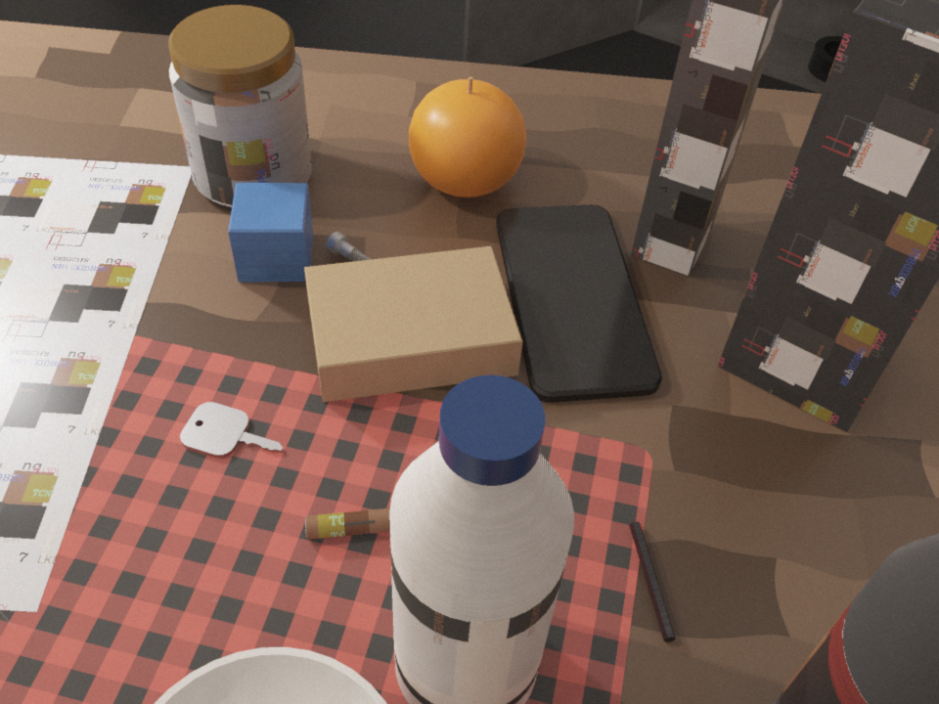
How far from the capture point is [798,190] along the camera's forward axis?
0.418 m

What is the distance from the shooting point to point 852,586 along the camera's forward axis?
43.5 centimetres

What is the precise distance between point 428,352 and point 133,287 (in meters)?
0.179

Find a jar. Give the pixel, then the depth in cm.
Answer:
(240, 100), 51.7 cm

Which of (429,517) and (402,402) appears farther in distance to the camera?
(402,402)

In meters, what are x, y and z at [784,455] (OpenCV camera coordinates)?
(0.158, 0.052, 0.480)

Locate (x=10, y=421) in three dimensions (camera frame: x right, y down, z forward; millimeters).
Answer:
(-225, 34, 472)

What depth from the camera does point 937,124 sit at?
0.364 m

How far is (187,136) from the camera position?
1.797 ft

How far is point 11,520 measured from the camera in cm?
43.7

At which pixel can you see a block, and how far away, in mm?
[271, 232], 511 mm

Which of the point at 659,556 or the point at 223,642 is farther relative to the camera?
the point at 659,556

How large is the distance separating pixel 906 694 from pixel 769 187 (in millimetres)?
408

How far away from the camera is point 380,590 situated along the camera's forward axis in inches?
16.67

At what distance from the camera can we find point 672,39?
2.155 meters

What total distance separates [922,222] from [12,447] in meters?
0.423

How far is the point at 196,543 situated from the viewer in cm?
43.4

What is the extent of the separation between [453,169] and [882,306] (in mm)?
246

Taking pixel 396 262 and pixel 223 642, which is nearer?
pixel 223 642
